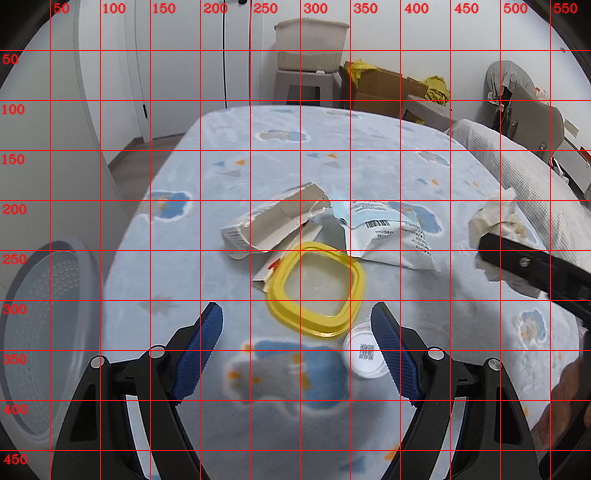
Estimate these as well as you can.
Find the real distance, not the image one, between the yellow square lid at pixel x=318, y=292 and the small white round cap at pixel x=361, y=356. ~60 mm
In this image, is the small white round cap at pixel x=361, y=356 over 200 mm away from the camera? No
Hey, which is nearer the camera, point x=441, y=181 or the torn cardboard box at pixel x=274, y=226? The torn cardboard box at pixel x=274, y=226
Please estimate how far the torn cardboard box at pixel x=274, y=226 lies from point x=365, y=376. ~122 mm
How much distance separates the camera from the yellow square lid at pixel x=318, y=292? ~175 mm
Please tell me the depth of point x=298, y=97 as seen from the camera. ~1064 mm
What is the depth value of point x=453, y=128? ~551 mm
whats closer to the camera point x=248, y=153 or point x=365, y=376 Point x=365, y=376
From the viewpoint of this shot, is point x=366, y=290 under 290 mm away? Yes
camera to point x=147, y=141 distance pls ~1299 mm
